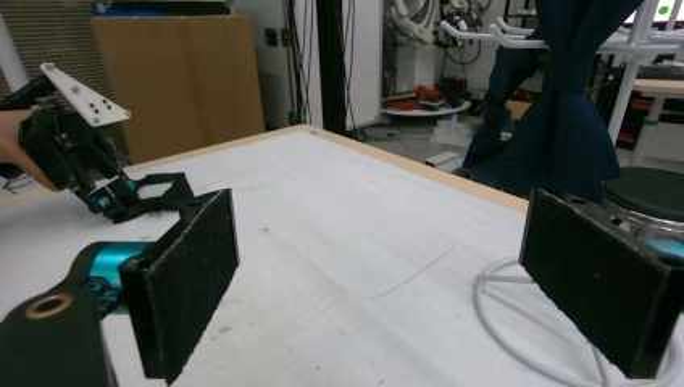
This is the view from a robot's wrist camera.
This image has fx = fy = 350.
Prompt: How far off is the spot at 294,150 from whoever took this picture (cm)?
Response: That's 64.3 cm.

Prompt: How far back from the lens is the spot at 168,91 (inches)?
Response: 69.9 in or so.

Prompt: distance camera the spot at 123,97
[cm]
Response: Looks like 166.8 cm.

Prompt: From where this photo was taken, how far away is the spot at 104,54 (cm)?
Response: Depth: 157.7 cm.

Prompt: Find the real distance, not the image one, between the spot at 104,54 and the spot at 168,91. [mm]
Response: It comes to 301 mm.

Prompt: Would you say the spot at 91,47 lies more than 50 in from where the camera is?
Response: yep

